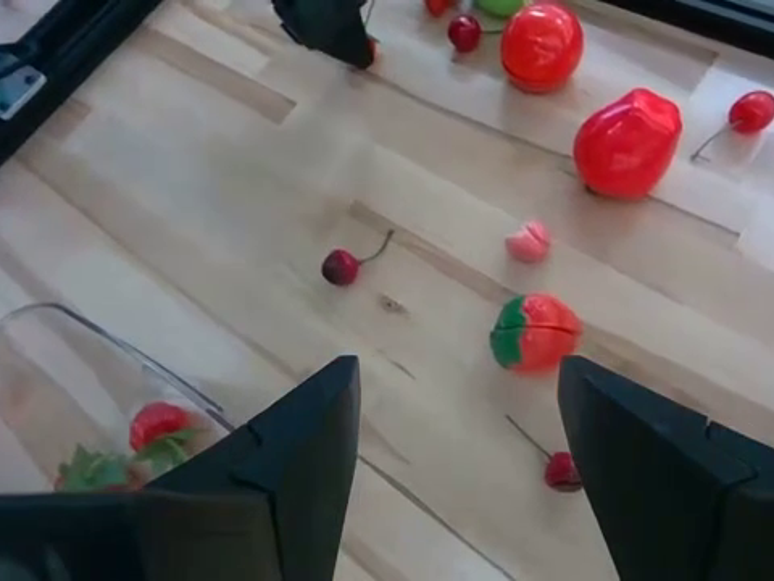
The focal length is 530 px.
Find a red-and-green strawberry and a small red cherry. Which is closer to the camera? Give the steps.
Red-and-green strawberry: pixel (534, 336), depth ≈ 26.8 cm
Small red cherry: pixel (463, 29), depth ≈ 38.3 cm
Compare the depths: 26.8 < 38.3
Closer to the camera: red-and-green strawberry
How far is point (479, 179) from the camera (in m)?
0.35
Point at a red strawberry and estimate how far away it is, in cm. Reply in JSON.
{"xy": [162, 418], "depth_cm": 30.7}
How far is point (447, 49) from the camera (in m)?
0.40
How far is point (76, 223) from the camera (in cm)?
40.9
